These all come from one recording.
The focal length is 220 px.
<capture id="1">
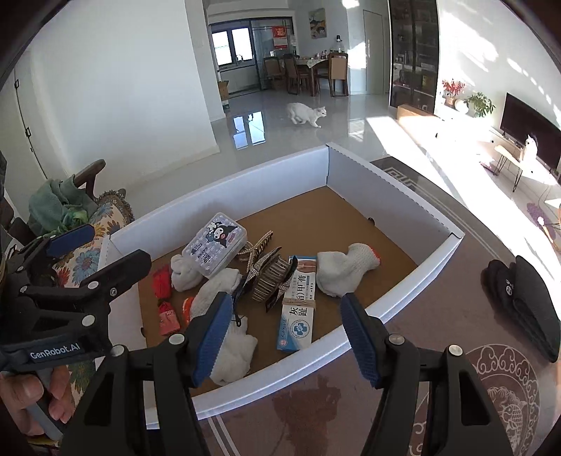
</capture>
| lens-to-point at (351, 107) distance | 2.72 meters |
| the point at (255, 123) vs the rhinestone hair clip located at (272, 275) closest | the rhinestone hair clip located at (272, 275) |
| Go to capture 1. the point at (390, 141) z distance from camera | 1.84 meters |
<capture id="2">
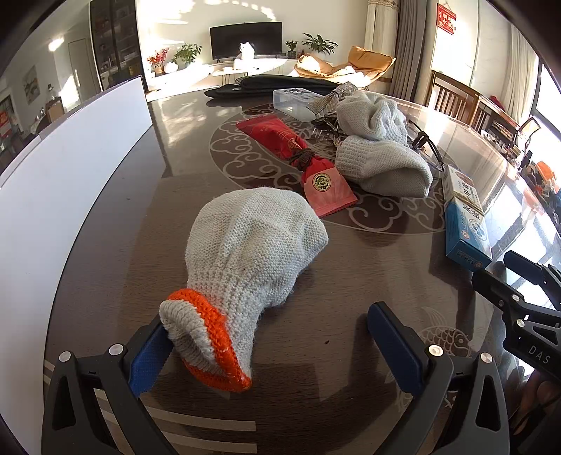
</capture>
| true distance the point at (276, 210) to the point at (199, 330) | 0.06 meters |
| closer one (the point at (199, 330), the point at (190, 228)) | the point at (199, 330) |
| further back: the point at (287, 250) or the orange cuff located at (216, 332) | the point at (287, 250) |
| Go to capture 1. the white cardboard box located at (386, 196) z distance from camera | 0.32 meters |
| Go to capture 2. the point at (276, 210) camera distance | 0.10 meters |
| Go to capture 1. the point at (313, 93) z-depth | 3.37 meters |
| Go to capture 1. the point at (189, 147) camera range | 1.73 meters |
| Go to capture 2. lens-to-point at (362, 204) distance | 0.17 meters |
